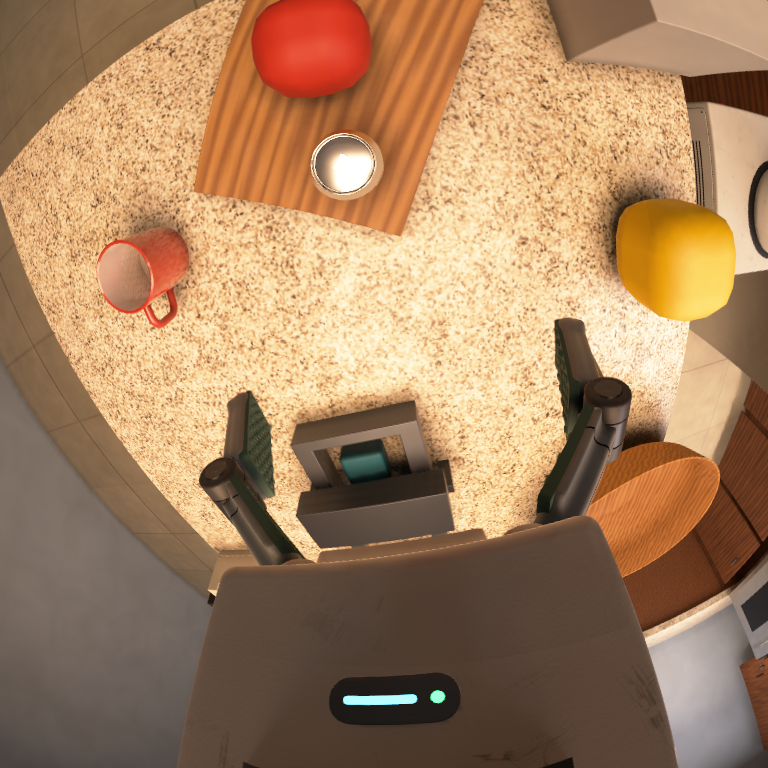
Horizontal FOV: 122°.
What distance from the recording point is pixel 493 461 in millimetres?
597

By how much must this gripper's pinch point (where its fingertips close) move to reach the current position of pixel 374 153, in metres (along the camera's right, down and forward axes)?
(-0.015, -0.168, 0.072)

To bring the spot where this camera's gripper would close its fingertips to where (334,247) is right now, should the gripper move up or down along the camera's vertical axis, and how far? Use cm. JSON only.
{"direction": "up", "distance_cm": 16.0}

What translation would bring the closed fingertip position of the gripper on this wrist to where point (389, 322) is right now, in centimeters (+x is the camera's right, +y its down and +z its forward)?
(-0.1, -7.6, 30.3)

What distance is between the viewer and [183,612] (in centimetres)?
272.1

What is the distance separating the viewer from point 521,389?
51.6 centimetres

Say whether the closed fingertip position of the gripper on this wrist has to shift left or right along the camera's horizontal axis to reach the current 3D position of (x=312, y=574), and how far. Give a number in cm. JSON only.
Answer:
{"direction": "left", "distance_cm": 2.2}

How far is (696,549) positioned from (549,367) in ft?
10.802

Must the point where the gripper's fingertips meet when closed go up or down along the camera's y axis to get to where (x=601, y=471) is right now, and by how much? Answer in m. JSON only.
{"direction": "down", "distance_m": 0.027}

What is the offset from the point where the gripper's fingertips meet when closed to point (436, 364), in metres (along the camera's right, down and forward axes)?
(0.064, -0.024, 0.336)

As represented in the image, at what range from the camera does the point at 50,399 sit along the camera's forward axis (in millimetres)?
1707

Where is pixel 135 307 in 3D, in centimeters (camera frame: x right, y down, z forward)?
(-29.7, -9.1, 35.3)

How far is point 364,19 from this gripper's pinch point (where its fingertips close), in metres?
0.319

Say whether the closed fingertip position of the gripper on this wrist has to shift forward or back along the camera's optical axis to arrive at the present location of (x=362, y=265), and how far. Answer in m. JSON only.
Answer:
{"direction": "forward", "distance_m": 0.262}

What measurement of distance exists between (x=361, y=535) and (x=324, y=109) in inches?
22.94

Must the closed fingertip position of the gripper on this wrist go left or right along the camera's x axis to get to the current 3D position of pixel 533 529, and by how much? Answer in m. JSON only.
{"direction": "right", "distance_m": 0.018}

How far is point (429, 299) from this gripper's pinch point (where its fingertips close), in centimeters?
30.7

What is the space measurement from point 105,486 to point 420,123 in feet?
10.117

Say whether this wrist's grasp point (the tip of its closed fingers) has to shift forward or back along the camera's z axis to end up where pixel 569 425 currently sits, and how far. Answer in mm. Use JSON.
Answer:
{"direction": "back", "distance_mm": 46}

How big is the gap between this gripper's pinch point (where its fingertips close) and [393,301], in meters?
0.304
